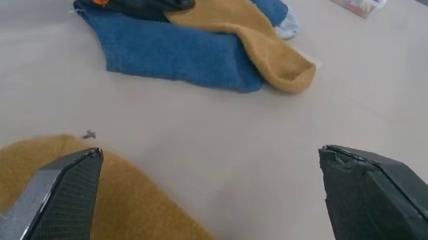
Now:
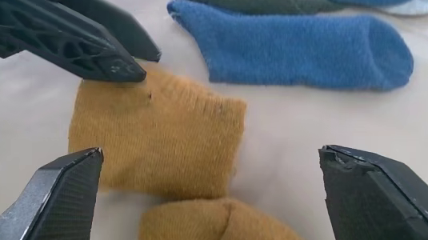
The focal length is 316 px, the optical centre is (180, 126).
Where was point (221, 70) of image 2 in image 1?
[116, 61]
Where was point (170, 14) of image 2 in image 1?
[76, 9]
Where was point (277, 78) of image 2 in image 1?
[163, 73]
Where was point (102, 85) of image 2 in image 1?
moved
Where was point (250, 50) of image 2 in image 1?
[143, 48]
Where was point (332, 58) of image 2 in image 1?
[207, 62]
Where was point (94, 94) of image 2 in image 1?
moved
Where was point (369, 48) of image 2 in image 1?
[235, 57]
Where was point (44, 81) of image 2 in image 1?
out of view
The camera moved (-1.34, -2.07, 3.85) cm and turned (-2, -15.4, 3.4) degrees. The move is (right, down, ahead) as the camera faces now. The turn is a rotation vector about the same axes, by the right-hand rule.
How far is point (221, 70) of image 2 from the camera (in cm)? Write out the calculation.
Match in image 1: (116, 61)
Lens distortion: small
With the camera's turn undone = (116, 61) rotated by (2, 15.4, -3.4) degrees = (198, 52)
Parallax in x = 198 − 221 = -23 px
Pixels from centre = 198 − 180 = 18 px
Depth = (focal length × move right − pixels from centre × move ahead) ÷ parallax = (316 × (-1.34) − 18 × 3.85) ÷ (-23) = (-423.44 − 69.3) ÷ (-23) = -492.74 ÷ (-23) = 21.4 cm
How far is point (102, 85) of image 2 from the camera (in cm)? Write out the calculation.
Match in image 1: it moved, so can't triangulate
Depth ≈ 15.9 cm
